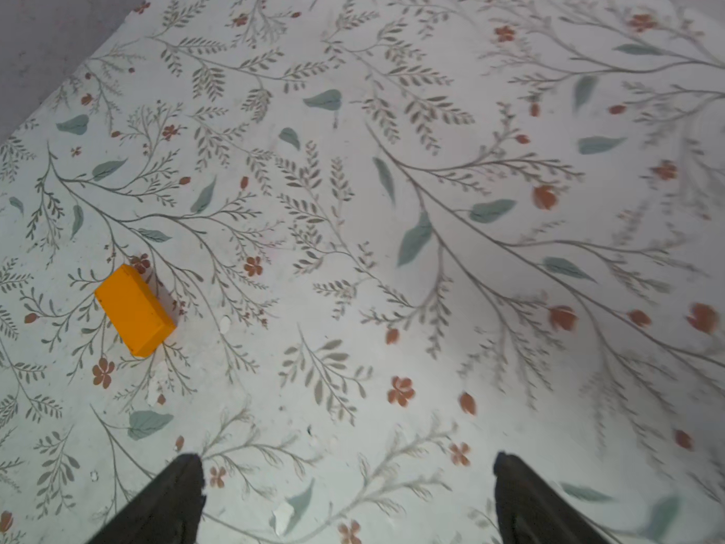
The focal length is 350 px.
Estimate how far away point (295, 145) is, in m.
0.27
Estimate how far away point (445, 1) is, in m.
0.28
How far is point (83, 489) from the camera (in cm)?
22.8
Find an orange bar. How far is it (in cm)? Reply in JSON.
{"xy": [131, 306], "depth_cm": 24.0}
